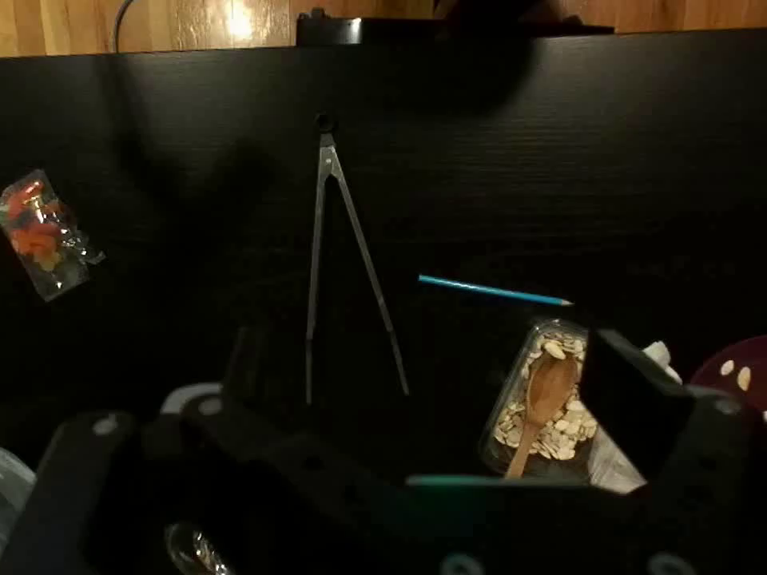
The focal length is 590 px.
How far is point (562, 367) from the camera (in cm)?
62.3
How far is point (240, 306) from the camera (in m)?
0.69
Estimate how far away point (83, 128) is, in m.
0.66
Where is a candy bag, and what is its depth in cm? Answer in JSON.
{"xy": [38, 231], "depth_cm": 69.5}
